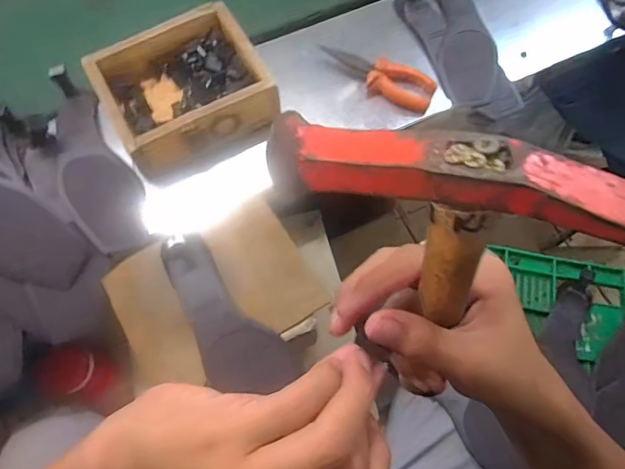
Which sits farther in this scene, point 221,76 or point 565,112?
point 565,112

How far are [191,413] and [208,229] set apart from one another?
289 millimetres

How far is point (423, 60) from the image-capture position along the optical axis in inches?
24.01

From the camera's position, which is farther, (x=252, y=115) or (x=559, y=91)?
(x=559, y=91)

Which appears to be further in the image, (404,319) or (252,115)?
(252,115)

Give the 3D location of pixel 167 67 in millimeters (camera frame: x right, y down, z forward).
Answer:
(-181, -209, 586)

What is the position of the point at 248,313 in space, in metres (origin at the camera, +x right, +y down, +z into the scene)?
(-0.062, 0.076, 0.452)

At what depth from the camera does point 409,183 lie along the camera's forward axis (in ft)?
0.553

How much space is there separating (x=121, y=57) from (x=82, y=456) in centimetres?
46.3

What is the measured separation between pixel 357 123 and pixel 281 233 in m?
0.202

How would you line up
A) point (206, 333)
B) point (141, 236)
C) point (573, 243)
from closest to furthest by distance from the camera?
1. point (206, 333)
2. point (141, 236)
3. point (573, 243)

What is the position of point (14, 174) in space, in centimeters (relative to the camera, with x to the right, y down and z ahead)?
(-33.1, -6.7, 52.2)

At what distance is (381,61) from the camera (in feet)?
1.925

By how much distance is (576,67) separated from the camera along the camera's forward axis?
856 millimetres

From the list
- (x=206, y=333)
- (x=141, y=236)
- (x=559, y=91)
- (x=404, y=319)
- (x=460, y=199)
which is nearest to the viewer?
(x=460, y=199)

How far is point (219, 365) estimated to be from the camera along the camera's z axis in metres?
0.437

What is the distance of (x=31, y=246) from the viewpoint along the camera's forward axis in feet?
1.593

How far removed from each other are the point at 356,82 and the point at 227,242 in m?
0.267

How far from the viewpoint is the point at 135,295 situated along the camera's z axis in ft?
1.536

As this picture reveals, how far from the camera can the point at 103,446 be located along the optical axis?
229mm

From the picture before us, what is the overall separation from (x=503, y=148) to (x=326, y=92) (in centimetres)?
46.6

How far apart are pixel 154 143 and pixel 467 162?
1.358 ft

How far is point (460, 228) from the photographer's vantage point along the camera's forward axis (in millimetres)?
179
